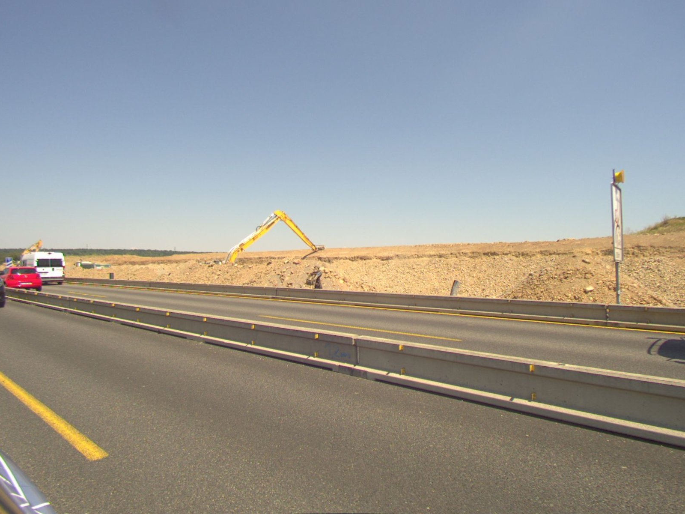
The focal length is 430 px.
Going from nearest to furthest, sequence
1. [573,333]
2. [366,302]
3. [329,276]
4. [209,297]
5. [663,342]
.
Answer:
[663,342] < [573,333] < [366,302] < [209,297] < [329,276]

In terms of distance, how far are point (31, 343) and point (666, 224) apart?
66357 mm

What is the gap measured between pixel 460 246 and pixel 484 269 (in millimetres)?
5444

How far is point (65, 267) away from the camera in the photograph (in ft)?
108

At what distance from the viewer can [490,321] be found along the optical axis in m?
10.8

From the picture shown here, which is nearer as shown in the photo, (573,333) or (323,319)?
(573,333)

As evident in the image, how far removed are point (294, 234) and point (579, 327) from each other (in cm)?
4801

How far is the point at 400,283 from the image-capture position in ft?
142

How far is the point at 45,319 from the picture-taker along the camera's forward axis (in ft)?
39.3

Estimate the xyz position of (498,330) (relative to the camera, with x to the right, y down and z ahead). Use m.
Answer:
(3.33, 1.54, 9.12)

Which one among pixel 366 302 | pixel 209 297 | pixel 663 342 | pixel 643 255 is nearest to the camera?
pixel 663 342

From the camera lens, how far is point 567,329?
361 inches

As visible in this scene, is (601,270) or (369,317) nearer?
(369,317)

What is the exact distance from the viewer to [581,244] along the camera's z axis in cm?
3660

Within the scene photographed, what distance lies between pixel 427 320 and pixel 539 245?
32.1m

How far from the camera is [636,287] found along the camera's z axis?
15.5m

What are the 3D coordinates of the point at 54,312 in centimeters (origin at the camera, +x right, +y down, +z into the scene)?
(-931, 175, 1386)

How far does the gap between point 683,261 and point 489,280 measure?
13643 millimetres

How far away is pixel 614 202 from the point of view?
10946 millimetres

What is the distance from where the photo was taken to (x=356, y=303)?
14769mm

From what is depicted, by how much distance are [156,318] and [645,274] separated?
3375 cm

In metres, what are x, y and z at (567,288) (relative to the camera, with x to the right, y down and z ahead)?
(8.13, 1.11, 15.43)

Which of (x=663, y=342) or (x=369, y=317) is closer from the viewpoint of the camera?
(x=663, y=342)
